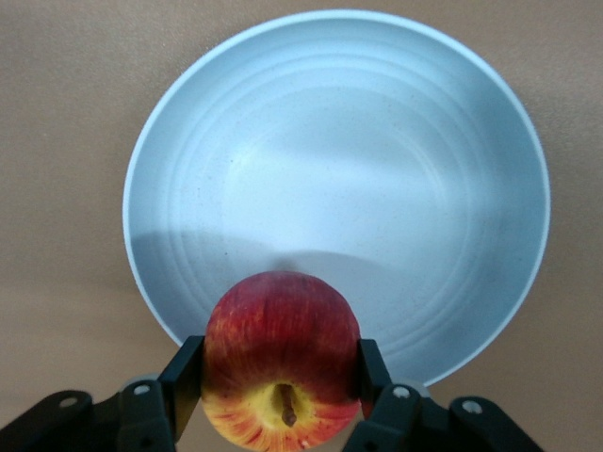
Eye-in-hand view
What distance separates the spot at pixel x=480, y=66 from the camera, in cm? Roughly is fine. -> The camera is 14 centimetres from the spot at pixel x=480, y=66.
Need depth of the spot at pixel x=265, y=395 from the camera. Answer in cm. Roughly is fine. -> That's 13 centimetres.
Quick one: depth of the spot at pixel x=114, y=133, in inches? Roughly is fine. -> 7 inches.
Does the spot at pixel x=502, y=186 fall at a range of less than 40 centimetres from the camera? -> yes
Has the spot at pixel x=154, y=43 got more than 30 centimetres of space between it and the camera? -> no
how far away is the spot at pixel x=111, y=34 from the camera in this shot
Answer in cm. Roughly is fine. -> Roughly 16 centimetres from the viewpoint.
